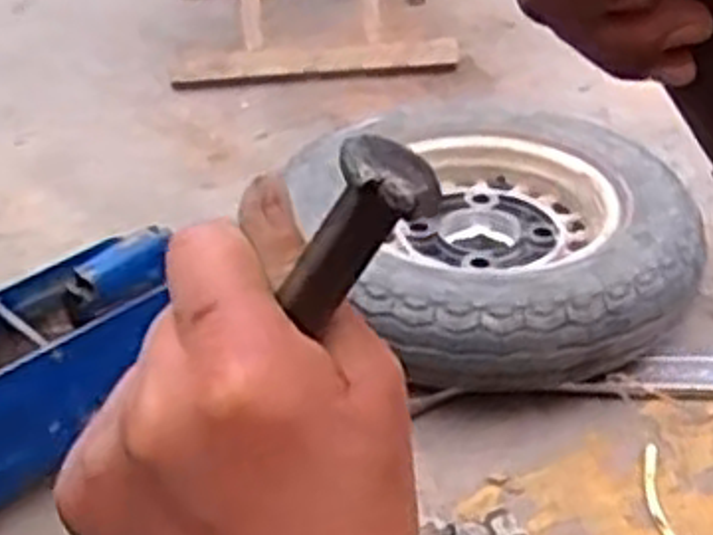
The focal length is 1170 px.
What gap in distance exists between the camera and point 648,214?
2.814ft

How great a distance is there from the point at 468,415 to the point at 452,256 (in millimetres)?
143

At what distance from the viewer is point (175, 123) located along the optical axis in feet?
3.857

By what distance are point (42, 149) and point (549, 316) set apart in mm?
579

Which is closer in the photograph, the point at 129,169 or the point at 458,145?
the point at 458,145

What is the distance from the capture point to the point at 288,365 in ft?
0.879

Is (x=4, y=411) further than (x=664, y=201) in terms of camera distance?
No

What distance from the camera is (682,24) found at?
298 millimetres

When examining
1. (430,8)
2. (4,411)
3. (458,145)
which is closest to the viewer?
(4,411)

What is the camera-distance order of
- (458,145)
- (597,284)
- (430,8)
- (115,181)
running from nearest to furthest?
(597,284), (458,145), (115,181), (430,8)

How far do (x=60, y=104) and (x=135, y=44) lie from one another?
0.158 m

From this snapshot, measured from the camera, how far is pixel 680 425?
811 millimetres

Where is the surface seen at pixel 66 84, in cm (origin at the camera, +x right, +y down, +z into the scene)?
(-30.4, -19.3, 124.5)

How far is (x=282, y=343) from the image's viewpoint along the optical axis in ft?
0.880

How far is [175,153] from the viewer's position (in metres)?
1.137

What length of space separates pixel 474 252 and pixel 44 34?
2.152ft

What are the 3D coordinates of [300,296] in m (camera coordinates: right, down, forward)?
(-0.013, 0.007, 0.273)

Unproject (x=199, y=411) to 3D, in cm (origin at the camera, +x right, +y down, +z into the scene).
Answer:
(-3.4, 3.1, 26.0)

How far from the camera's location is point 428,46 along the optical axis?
3.954 feet

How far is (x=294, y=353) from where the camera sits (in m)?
0.271

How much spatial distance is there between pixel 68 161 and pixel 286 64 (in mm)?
243

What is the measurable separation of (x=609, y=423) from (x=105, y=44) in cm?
77.1

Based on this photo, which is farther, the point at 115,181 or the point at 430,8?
the point at 430,8
